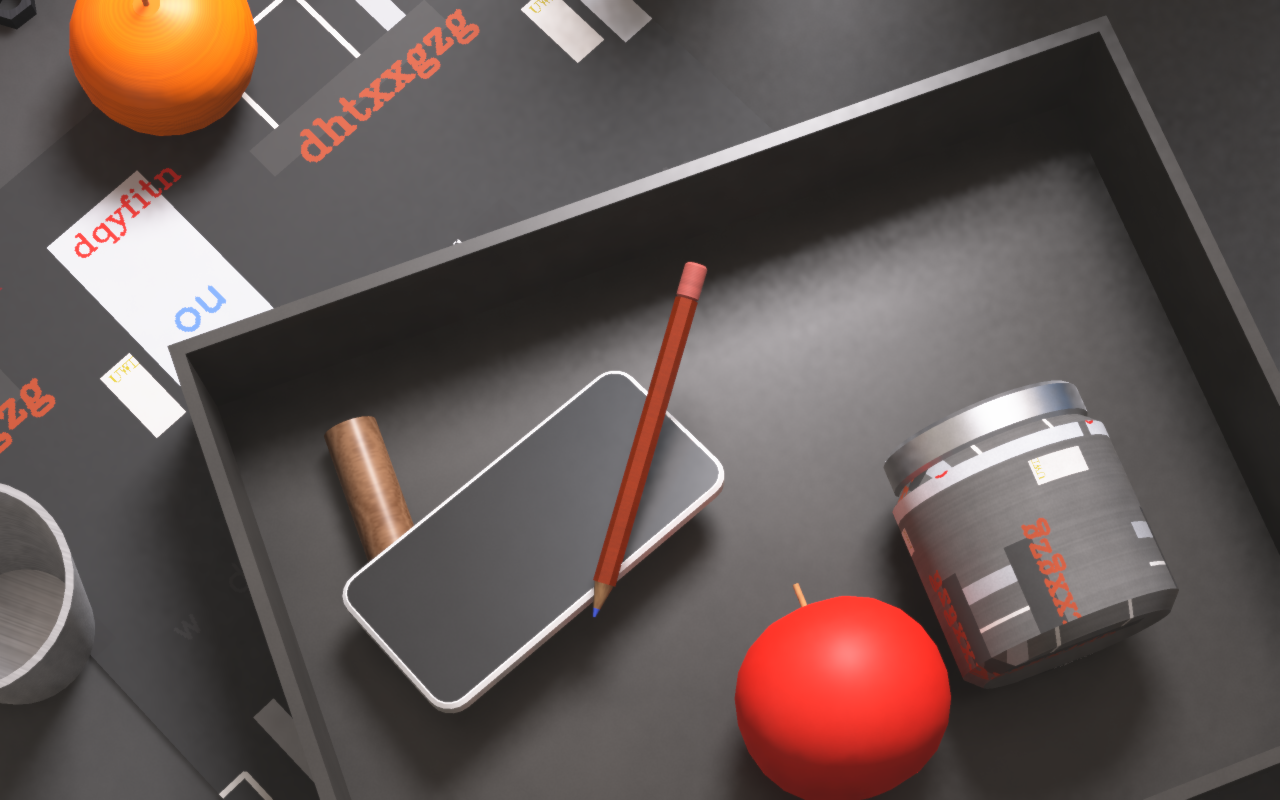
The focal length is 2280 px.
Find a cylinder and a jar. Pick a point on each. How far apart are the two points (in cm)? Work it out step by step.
Cylinder: pixel (369, 483), depth ≈ 92.1 cm
Jar: pixel (1027, 534), depth ≈ 84.8 cm
Difference across the image ≈ 25.4 cm
Depth difference = 92.1 - 84.8 = 7.3 cm
Straight-line distance = sqrt(difference across the image^2 + depth difference^2) = sqrt(25.4^2 + 7.3^2) = 26.4 cm
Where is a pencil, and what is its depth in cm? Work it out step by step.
Location: (648, 432)
Edges: (594, 616), (697, 264)
Size in the image = sqrt((697 - 594)^2 + (616 - 264)^2) = 367 px
Real size ≈ 14.3 cm
Distance = focal length * real size / size in the image = 2280 * 14.3 / 367 = 88.8 cm
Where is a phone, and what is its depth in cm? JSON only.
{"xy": [525, 544], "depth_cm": 90.3}
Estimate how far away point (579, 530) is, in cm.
90.4
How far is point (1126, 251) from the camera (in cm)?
97.5
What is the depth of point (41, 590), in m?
0.93
